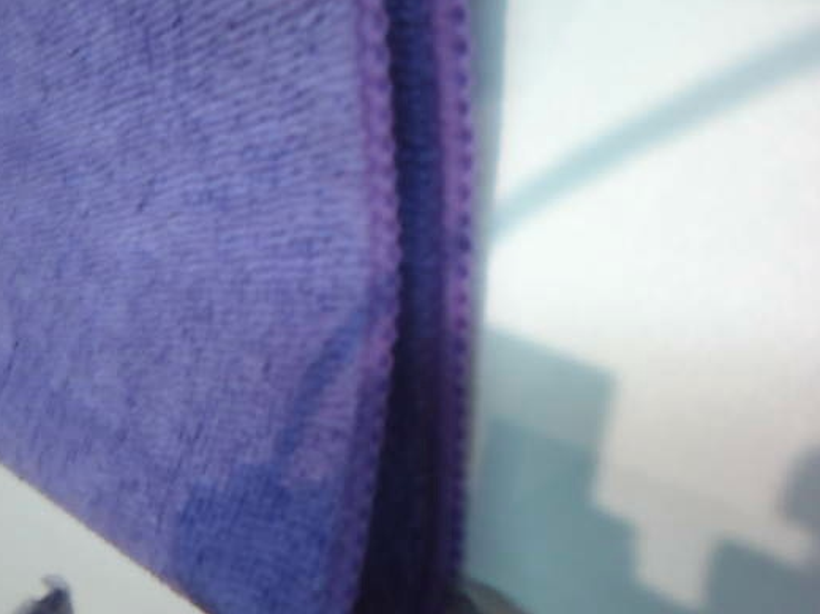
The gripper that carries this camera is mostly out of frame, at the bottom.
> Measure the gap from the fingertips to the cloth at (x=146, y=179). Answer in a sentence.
The cloth lies roughly 2.8 inches from the fingertips.
